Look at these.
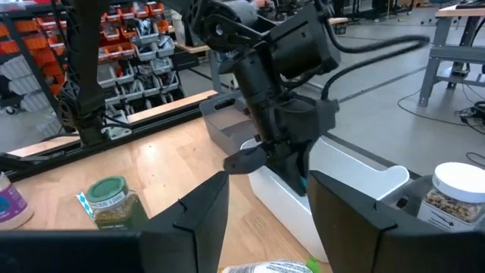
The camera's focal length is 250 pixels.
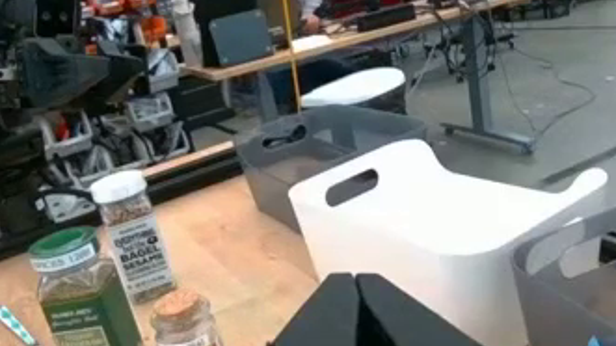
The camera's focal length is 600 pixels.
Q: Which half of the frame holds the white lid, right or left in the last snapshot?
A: left
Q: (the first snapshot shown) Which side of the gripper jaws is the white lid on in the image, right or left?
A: right
